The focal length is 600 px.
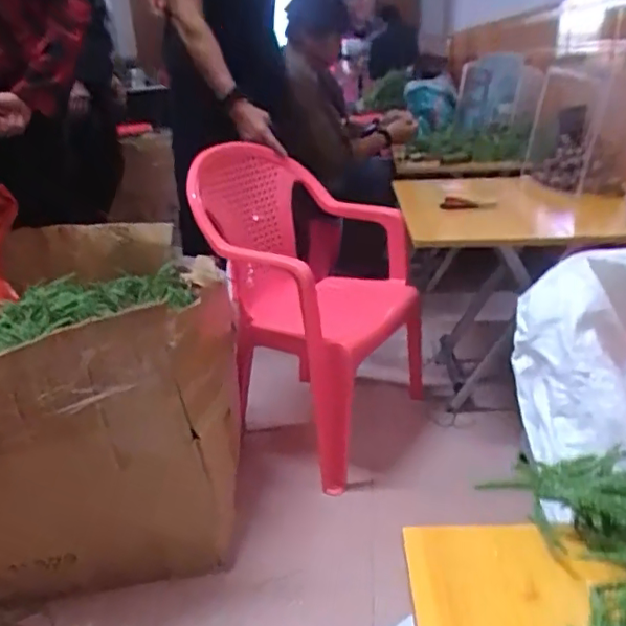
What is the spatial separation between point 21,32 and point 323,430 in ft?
3.244

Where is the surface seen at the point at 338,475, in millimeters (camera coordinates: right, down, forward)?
(53, 339, 1248)

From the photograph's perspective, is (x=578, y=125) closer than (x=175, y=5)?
No

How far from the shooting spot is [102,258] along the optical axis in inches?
55.26

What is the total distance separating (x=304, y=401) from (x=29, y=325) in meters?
0.790

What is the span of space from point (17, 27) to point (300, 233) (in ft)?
3.347

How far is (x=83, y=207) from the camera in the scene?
4.597 feet

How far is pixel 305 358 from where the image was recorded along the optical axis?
3.980 feet

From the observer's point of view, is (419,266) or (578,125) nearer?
(578,125)

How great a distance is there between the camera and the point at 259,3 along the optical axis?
1.491 meters

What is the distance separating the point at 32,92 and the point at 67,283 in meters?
0.435

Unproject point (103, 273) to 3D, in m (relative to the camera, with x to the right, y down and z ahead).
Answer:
(-0.491, -0.092, 1.402)

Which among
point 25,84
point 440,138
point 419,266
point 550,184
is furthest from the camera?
point 419,266

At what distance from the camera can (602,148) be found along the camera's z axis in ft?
4.702

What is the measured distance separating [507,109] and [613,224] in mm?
855

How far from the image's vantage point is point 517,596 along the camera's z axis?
0.396m

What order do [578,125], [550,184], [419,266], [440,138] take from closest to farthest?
[550,184] → [578,125] → [440,138] → [419,266]

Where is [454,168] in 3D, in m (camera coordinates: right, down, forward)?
(0.473, -0.484, 2.000)

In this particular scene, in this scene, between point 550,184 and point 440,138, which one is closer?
point 550,184

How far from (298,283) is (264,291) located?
4.55 inches

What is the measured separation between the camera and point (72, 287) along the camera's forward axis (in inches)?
43.42

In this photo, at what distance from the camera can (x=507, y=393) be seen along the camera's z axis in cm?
155.5

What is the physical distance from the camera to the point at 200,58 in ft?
4.398
